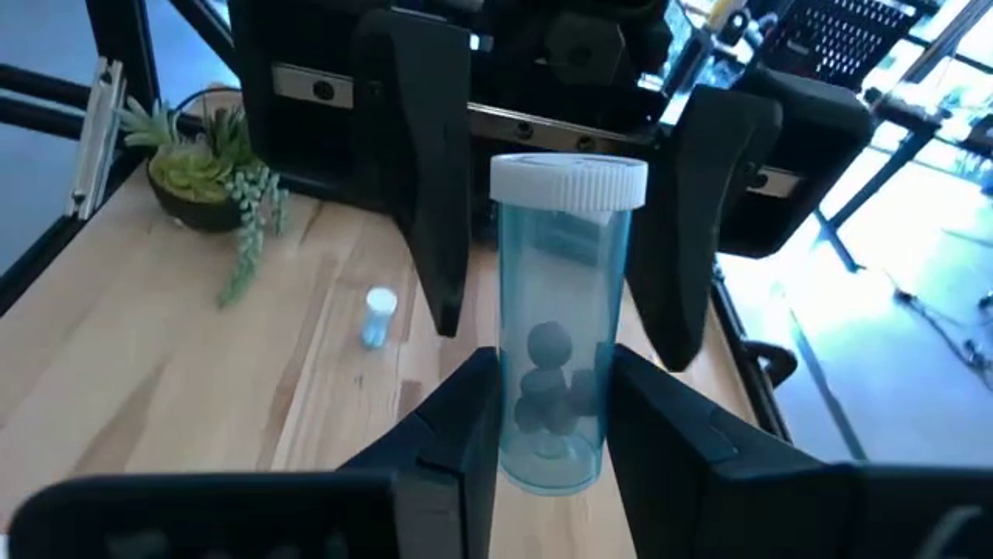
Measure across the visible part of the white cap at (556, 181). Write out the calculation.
True size ≈ 2.6 cm
Endpoints: (490, 179), (646, 185)
Size in the image = √((646 − 490)² + (185 − 179)²) = 156 px
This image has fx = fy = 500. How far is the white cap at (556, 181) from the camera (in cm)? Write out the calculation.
Distance from the camera = focal length × true size / size in the image = 500 × 2.6 / 156 = 8.3 cm
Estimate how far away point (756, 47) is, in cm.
202.3
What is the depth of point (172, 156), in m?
0.456
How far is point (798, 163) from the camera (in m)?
0.160
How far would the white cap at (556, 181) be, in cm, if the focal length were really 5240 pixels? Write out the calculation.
Distance from the camera = focal length × true size / size in the image = 5240 × 2.6 / 156 = 87.3 cm
